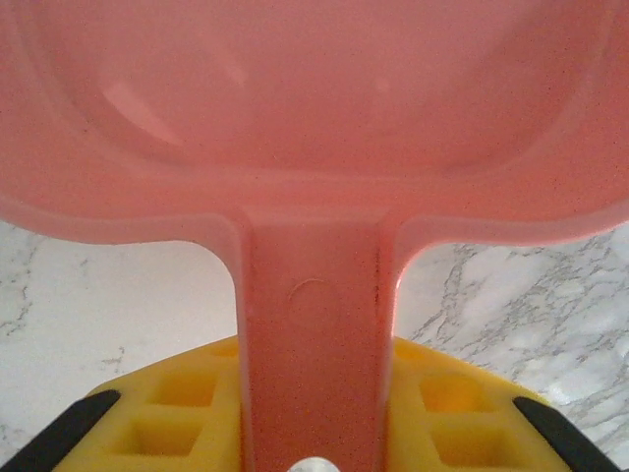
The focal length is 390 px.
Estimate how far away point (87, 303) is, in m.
0.14
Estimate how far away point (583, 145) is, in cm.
7.1
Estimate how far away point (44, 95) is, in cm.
7.6
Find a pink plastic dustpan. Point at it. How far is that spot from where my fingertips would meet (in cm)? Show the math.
Where the fingertips would meet: pixel (317, 354), depth: about 9.5 cm
Pink plastic dustpan: pixel (314, 127), depth: about 8.7 cm
Ahead = object depth - fingertip depth = 8.7 - 9.5 = -0.8 cm
Right of the fingertips: about -0.1 cm
Down from the fingertips: about -5.4 cm
Straight-line distance = sqrt(ahead^2 + right^2 + down^2) = sqrt((-0.8)^2 + (-0.1)^2 + (-5.4)^2) = 5.5 cm
